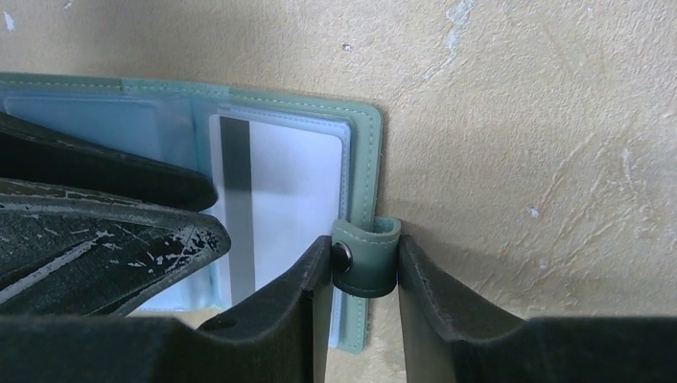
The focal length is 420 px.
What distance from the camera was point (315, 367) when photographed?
9.3 cm

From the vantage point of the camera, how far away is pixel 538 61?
114 millimetres

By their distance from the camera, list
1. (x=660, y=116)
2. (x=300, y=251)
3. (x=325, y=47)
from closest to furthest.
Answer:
(x=660, y=116)
(x=325, y=47)
(x=300, y=251)

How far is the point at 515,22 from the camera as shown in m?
0.113

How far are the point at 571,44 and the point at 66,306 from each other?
0.513 ft

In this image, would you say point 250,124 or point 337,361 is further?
point 337,361

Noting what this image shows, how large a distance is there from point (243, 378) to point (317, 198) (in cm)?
10.2

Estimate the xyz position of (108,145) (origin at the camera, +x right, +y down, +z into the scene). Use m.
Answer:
(-0.080, -0.016, 0.152)

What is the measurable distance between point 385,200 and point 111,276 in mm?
87

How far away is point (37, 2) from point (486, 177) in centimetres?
18.8

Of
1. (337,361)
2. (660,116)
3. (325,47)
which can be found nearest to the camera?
(660,116)

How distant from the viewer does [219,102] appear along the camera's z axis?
0.153 m

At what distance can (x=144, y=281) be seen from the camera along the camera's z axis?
0.126 metres

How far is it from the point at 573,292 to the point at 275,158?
0.369ft

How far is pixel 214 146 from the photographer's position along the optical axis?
15.9 cm

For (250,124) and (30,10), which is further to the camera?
(30,10)

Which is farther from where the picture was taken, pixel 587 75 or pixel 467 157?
pixel 467 157

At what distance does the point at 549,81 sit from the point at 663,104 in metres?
0.030

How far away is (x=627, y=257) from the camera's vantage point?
0.400 ft

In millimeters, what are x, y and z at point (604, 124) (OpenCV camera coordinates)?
(76, -19, 113)

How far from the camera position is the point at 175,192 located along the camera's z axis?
15.7cm

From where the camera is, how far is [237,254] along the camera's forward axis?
174mm

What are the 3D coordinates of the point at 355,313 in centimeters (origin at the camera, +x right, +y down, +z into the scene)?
(0.7, 4.9, 16.7)
